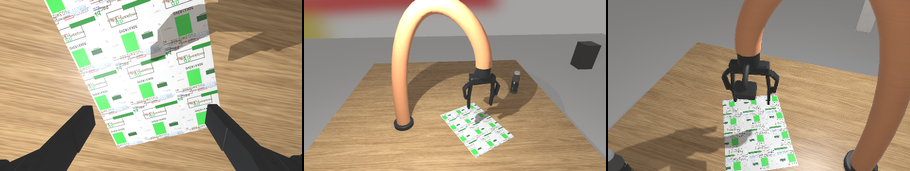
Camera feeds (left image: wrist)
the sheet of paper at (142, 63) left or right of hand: Left
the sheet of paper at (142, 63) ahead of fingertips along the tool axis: 11.9 centimetres
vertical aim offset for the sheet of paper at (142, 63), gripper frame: Up: 1.9 centimetres
